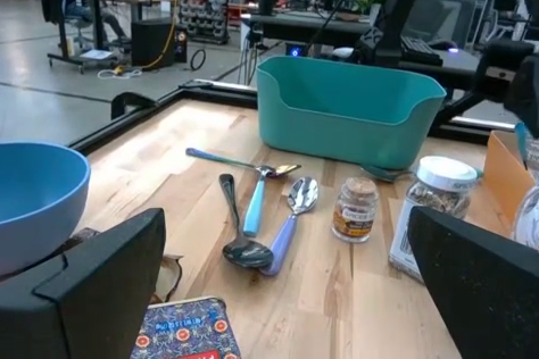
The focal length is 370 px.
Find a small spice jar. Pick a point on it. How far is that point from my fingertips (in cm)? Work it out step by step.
Where the fingertips would meet: at (288, 222), depth ≈ 11.0 cm
Small spice jar: at (356, 207), depth ≈ 35.7 cm
Ahead = object depth − fingertip depth = 35.7 − 11.0 = 24.7 cm
Right of the fingertips ≈ 8.9 cm
Down from the fingertips ≈ 2.8 cm
Distance = √(ahead² + right² + down²) = √(24.7² + 8.9² + 2.8²) = 26.4 cm
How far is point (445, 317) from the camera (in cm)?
9.0
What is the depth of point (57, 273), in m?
0.067
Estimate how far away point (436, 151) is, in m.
0.634
